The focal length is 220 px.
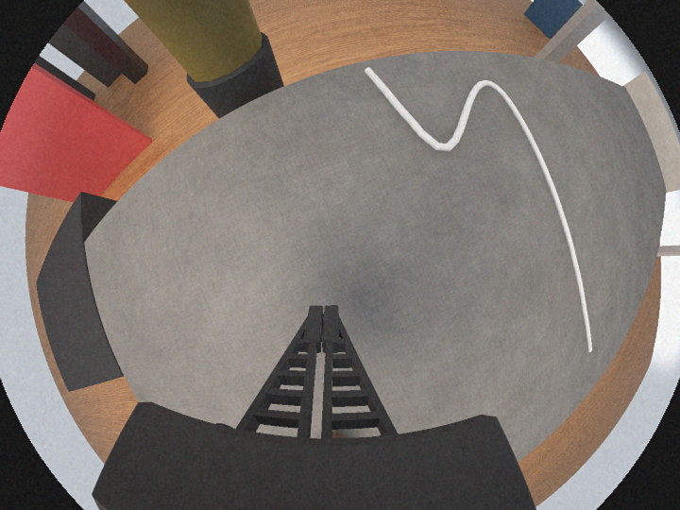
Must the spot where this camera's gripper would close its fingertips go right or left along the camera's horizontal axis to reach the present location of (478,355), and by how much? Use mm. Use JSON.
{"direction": "right", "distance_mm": 121}

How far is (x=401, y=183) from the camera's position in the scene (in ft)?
0.490

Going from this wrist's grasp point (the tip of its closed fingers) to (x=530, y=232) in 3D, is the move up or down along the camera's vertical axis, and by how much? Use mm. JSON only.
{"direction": "up", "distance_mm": 48}

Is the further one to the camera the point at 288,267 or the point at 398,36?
the point at 398,36

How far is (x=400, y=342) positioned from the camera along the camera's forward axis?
147 millimetres

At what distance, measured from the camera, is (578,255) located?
0.147 meters

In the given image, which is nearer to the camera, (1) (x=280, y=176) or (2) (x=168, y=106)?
(1) (x=280, y=176)

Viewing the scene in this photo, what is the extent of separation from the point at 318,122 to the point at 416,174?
83mm

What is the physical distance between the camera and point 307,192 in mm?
150

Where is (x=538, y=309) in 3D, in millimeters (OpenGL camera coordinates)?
(184, -50, -147)

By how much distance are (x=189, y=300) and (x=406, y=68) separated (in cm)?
27.7

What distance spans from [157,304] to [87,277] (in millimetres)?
586

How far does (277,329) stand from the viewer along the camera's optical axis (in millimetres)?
148

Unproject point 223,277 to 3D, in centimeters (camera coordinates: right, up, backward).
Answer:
(-8.5, -1.6, -14.9)

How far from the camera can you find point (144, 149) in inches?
31.39

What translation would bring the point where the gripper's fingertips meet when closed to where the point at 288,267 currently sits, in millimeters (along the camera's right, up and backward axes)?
(-27, 20, -38)

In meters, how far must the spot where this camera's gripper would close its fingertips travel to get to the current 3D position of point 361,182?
0.090

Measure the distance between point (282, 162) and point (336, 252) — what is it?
0.250 feet

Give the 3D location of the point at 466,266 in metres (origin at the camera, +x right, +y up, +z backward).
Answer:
(0.093, -0.009, -0.148)

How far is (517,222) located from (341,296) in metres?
0.159

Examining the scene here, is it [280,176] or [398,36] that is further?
[398,36]

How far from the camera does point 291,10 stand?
0.812 meters

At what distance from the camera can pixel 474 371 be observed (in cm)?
14.6

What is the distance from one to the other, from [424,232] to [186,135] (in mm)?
1173

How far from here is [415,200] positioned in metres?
0.149
